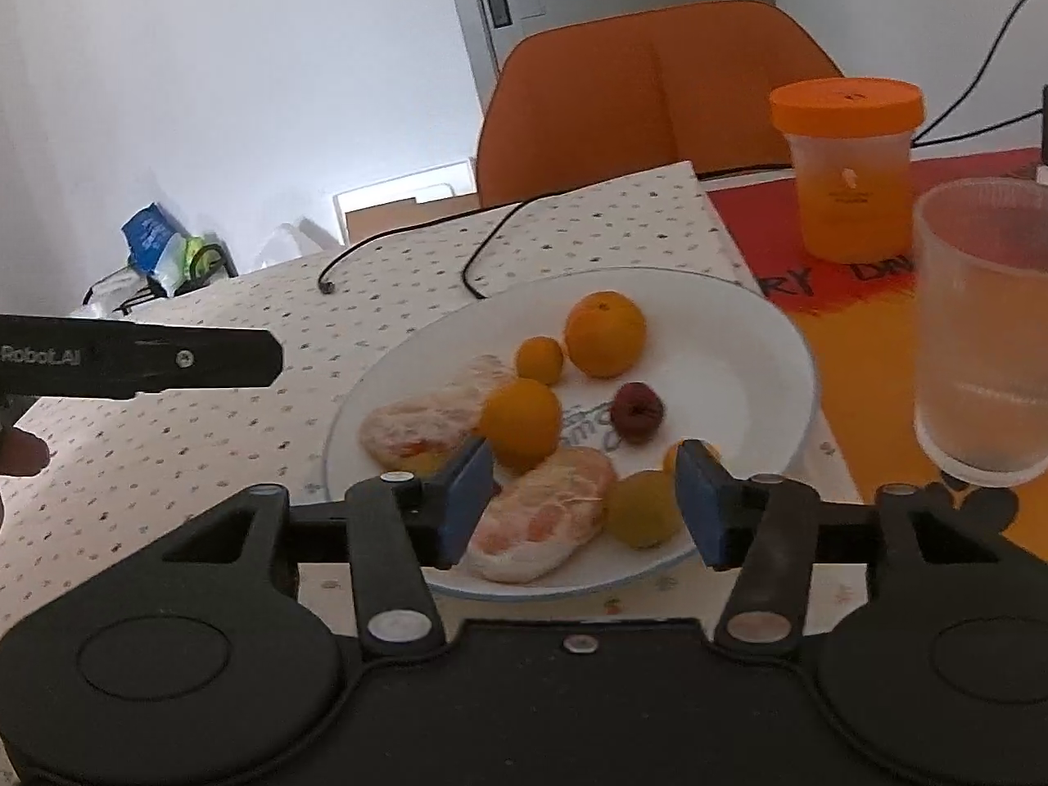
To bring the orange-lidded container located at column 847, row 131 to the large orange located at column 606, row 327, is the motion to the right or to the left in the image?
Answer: left
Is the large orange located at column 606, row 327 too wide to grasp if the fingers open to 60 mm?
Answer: Nope
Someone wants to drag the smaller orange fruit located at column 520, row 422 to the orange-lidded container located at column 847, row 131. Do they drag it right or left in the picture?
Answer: right
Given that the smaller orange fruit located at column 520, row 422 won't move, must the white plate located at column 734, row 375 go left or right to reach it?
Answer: left
